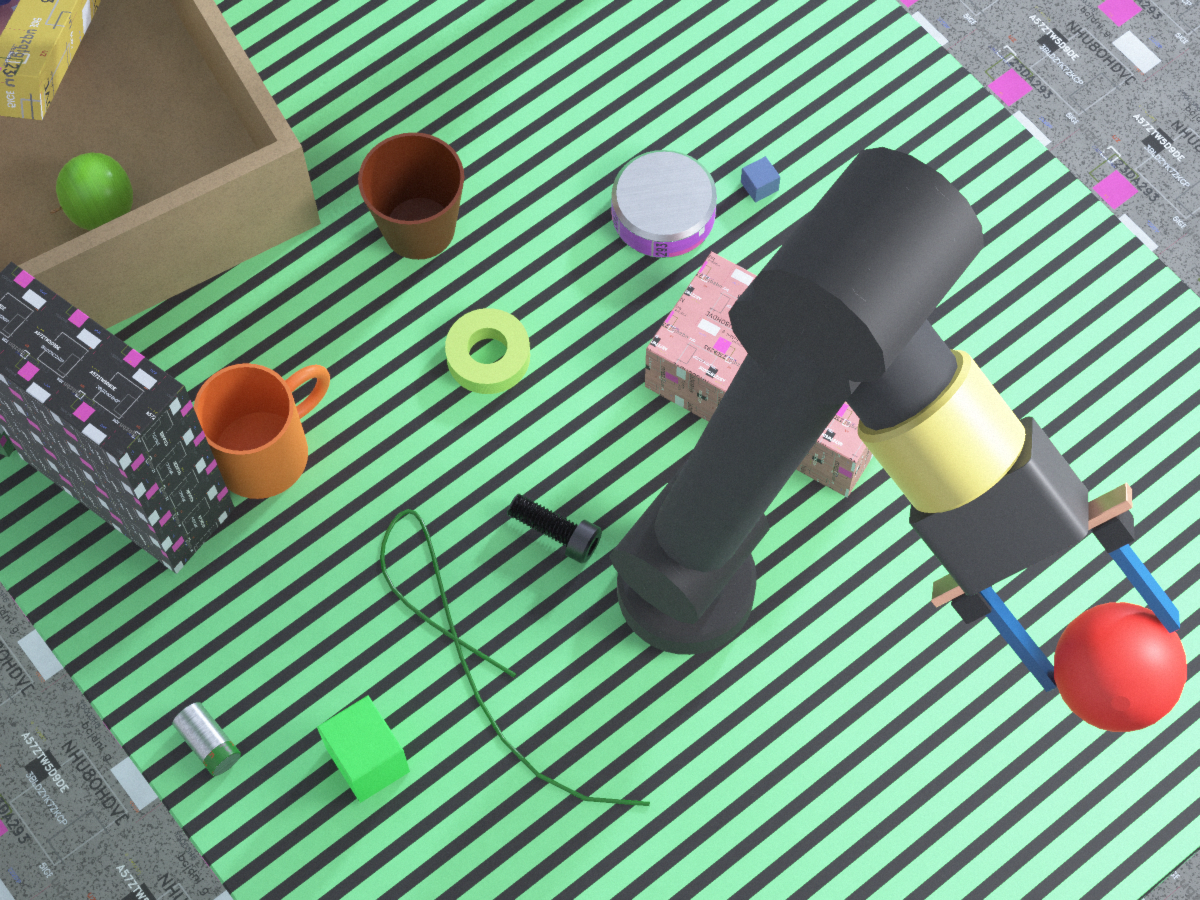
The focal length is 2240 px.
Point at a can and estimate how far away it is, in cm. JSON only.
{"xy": [663, 203], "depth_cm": 179.9}
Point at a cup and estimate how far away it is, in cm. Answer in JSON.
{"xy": [413, 192], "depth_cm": 183.2}
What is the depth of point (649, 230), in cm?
178.9
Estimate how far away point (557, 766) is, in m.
1.648
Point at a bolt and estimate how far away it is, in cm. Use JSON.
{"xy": [557, 528], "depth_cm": 170.2}
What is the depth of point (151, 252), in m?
1.737
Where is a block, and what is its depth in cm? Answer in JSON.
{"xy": [760, 179], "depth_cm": 182.1}
